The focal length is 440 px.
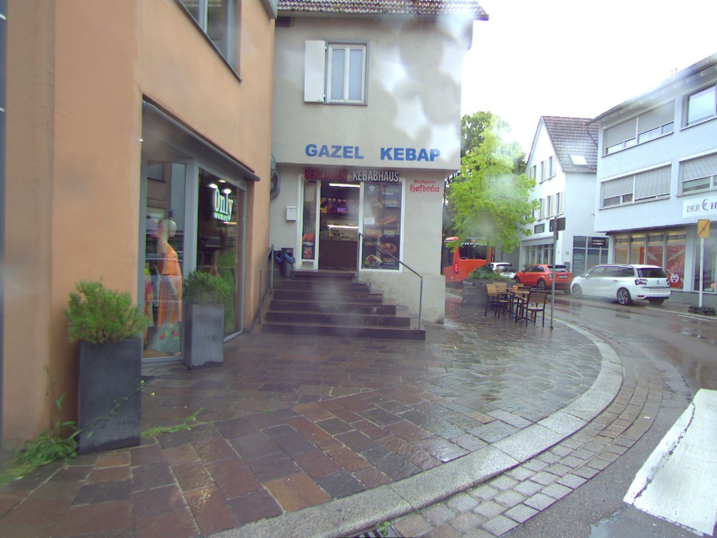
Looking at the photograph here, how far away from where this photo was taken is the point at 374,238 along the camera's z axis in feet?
34.0

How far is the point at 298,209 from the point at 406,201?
8.34 ft

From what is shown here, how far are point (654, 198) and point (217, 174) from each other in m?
20.0

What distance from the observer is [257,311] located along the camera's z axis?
8.59 m

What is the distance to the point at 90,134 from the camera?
3774mm

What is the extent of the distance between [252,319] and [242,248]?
1.31 meters

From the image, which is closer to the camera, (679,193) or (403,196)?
(403,196)

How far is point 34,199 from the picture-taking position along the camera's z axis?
3.30 m

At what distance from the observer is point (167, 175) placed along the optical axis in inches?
229

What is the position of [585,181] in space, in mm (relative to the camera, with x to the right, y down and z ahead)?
(14514, -5393, 27643)

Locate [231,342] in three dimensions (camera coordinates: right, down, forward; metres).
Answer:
(-2.22, 1.24, 7.84)

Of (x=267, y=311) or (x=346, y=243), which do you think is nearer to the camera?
(x=267, y=311)

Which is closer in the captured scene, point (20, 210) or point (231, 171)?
point (20, 210)

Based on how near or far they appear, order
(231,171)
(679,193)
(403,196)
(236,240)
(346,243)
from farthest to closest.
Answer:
(679,193) > (346,243) > (403,196) > (236,240) > (231,171)

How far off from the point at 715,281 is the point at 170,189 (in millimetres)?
23086

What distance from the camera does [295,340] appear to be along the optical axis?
8.19 metres

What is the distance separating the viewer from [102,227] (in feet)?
13.1

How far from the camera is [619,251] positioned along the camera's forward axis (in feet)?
77.7

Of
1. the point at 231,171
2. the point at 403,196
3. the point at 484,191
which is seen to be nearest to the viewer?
the point at 231,171

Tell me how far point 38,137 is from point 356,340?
5755 mm

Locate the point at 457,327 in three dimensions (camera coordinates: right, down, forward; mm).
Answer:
(2208, 1241, 9724)

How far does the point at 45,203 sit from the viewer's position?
3.30m

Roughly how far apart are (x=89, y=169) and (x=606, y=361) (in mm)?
7259
